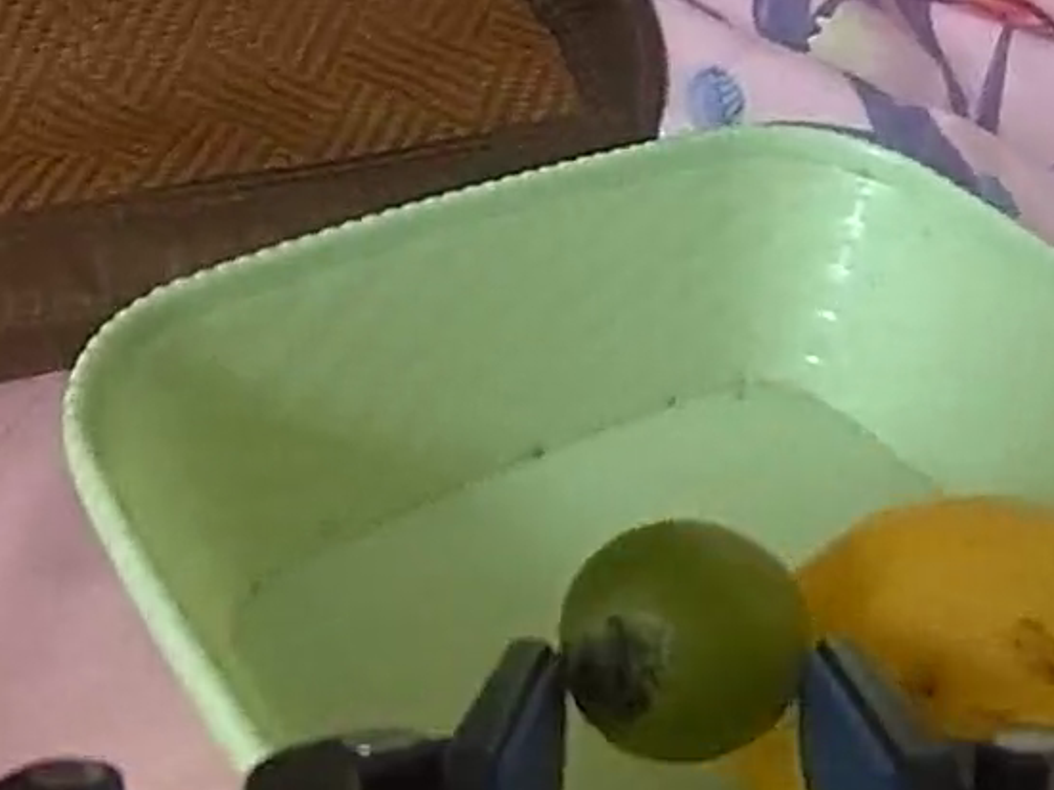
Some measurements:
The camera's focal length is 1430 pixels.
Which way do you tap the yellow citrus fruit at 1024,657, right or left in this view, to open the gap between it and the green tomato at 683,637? right
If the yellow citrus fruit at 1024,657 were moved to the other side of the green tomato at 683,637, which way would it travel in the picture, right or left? left
